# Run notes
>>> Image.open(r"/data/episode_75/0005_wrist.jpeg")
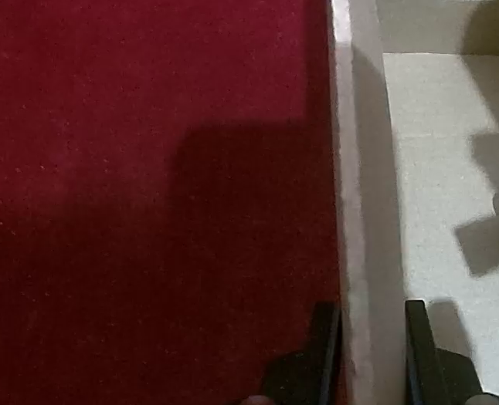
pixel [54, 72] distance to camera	25.4 cm
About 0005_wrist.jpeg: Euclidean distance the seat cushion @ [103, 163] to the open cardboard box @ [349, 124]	17.0 cm
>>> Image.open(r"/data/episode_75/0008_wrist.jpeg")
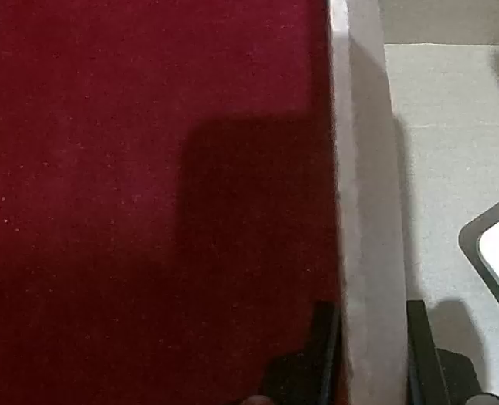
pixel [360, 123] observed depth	7.6 cm
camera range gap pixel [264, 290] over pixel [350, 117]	10.7 cm
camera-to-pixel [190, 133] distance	21.4 cm
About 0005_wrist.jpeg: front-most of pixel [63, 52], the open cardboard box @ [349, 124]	The open cardboard box @ [349, 124]
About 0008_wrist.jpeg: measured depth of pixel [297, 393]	8.2 cm
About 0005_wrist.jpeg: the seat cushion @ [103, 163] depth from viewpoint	22.0 cm
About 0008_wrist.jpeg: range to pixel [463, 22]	18.0 cm
